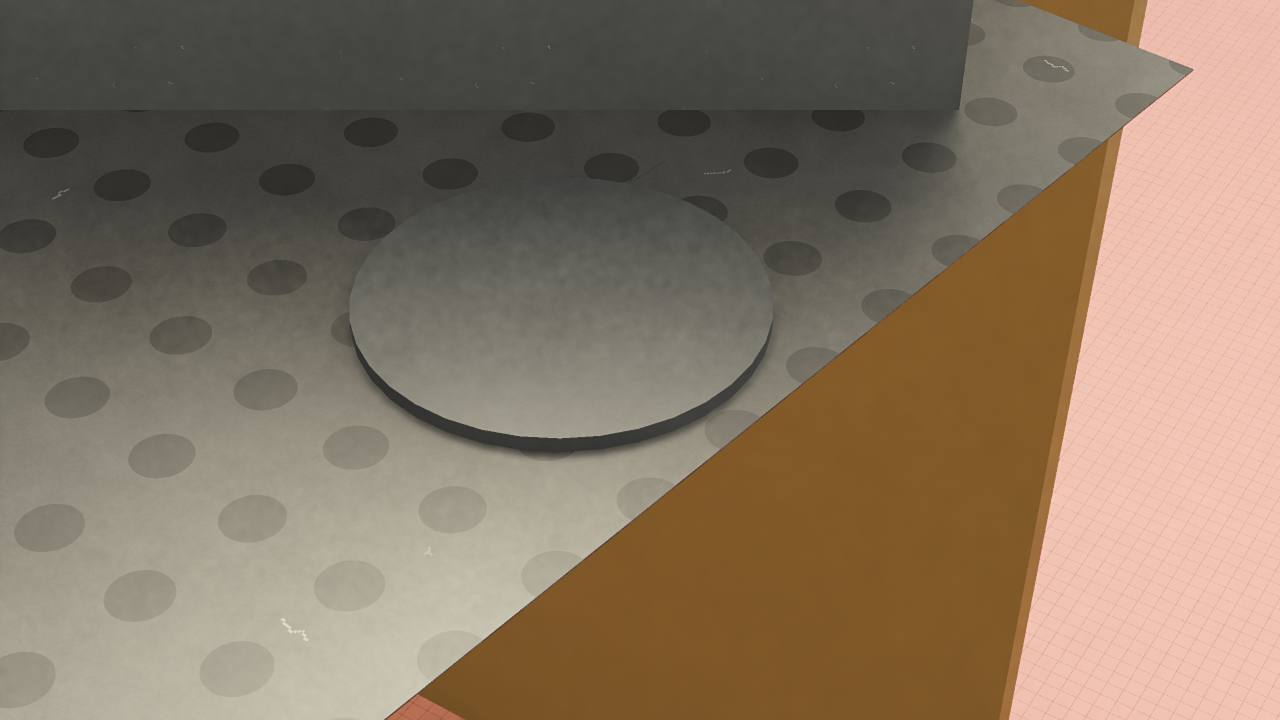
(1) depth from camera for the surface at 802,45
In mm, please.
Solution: 539
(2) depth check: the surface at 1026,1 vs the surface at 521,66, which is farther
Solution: surface at 1026,1
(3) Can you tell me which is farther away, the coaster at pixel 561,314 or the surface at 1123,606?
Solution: surface at 1123,606
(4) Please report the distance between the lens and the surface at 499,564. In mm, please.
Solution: 417
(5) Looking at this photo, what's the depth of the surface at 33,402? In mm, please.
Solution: 454
